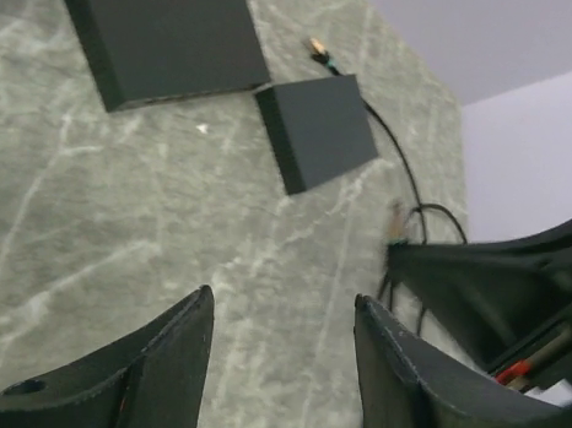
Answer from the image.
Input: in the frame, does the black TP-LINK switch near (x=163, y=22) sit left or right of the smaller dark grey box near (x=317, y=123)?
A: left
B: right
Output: A
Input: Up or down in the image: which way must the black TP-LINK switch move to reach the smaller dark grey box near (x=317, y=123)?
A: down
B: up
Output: A
